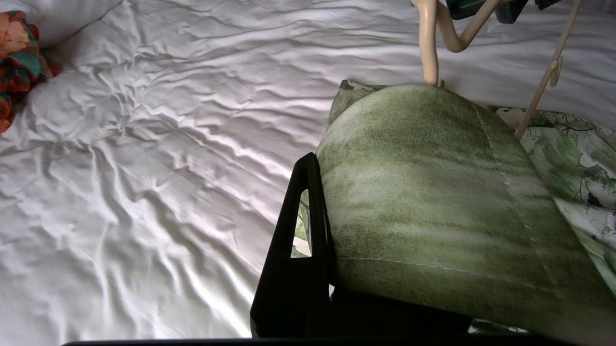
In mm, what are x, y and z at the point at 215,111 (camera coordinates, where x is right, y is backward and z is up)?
(-157, -533, 115)

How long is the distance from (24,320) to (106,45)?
554mm

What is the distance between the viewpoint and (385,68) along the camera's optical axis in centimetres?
51.3

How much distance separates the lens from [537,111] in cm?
43.1

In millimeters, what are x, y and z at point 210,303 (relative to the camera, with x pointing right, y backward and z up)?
(-119, -380, -153)

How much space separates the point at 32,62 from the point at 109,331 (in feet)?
1.889

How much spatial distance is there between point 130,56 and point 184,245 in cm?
45.7

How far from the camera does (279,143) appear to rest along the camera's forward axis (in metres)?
0.476

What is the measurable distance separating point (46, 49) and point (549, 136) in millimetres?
973

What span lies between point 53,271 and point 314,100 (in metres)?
0.452

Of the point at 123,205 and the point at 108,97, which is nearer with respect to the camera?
the point at 123,205

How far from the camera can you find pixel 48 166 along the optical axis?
0.543 meters

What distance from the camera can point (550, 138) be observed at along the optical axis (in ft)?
1.345

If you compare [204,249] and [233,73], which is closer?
[204,249]

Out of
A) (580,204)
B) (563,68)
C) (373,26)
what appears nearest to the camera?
(580,204)

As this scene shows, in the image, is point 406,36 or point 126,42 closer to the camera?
point 406,36

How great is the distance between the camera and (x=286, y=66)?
54.6 centimetres

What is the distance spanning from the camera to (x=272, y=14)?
62.0cm

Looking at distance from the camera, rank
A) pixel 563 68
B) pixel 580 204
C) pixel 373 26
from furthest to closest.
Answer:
pixel 373 26, pixel 563 68, pixel 580 204

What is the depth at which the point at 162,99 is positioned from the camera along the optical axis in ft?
1.860

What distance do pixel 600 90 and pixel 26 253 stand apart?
0.858m

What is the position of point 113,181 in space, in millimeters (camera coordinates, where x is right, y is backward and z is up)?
(-309, -496, -5)

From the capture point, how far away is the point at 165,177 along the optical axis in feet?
1.590
